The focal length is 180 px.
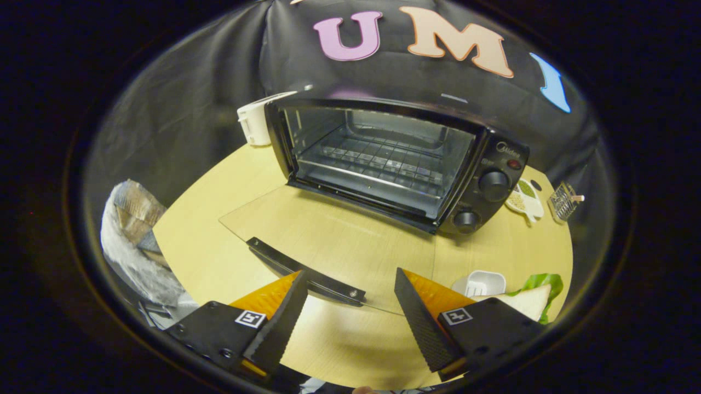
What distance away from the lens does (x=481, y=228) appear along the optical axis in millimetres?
256

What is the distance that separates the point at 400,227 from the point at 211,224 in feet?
1.235

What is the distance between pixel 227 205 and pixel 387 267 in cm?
35.4

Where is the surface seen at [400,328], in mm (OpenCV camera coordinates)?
(58, 180, 169)

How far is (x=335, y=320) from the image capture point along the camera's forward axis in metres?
0.182

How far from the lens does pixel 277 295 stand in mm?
96

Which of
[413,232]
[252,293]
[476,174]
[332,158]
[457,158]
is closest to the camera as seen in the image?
[252,293]

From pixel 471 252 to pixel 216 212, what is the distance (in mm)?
505

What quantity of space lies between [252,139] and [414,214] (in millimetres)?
517

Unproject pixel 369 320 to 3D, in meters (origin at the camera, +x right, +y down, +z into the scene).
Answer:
(0.020, 0.168, 0.179)

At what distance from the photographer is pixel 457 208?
0.202 metres

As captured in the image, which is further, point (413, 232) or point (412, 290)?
point (413, 232)

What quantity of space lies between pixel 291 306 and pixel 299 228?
0.644 ft

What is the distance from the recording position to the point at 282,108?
0.658 feet

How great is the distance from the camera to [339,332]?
0.556ft

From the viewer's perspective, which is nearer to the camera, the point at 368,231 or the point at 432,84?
the point at 368,231

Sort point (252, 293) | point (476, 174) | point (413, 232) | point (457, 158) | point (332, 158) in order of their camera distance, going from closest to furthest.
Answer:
point (252, 293)
point (476, 174)
point (457, 158)
point (413, 232)
point (332, 158)

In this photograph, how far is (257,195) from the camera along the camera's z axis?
339 millimetres

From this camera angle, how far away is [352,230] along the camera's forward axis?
27.3cm

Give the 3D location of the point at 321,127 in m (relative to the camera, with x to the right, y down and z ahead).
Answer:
(-0.066, -0.174, 0.322)

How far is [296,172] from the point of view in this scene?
0.307m

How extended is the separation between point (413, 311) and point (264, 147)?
564 millimetres

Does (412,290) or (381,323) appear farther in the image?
(381,323)
